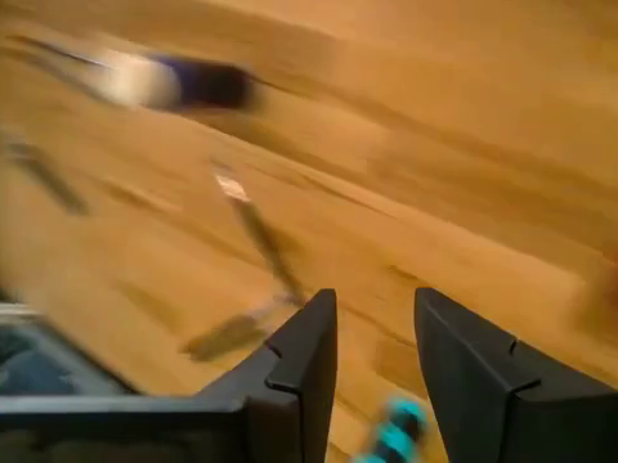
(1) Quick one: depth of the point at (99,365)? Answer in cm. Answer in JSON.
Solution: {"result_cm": 51.8}
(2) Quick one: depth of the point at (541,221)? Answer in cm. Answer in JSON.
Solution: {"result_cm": 22.8}
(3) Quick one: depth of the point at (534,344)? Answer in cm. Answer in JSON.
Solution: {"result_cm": 24.7}
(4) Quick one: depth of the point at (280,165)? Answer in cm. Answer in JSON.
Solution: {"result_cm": 31.2}
